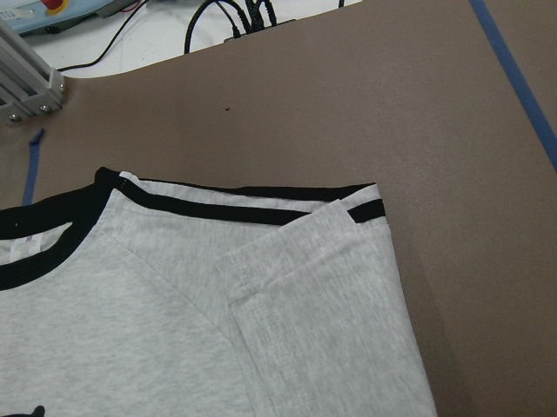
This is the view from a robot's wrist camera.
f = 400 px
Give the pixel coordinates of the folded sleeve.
(312, 286)
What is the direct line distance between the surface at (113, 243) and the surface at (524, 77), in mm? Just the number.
325
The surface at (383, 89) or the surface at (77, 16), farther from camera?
surface at (77, 16)
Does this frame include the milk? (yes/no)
no
